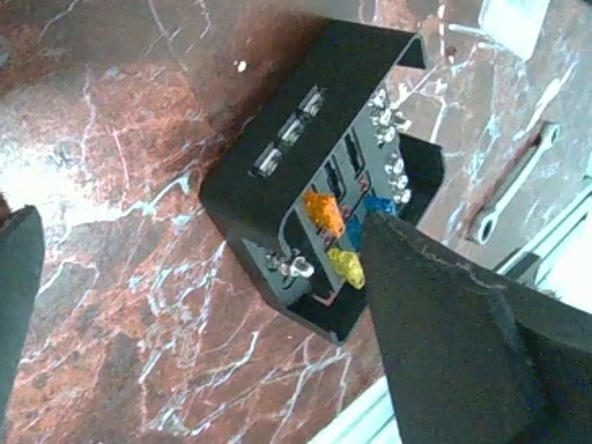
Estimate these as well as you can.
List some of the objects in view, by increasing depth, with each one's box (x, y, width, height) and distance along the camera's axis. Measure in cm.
- black metal box: [200, 21, 244, 322], 19.4 cm
- yellow plastic piece: [304, 190, 42, 47], 19.8 cm
- yellow plastic piece: [329, 249, 35, 40], 22.3 cm
- blue plastic piece: [364, 194, 34, 22], 23.2 cm
- metal wrench: [468, 122, 93, 124], 41.3 cm

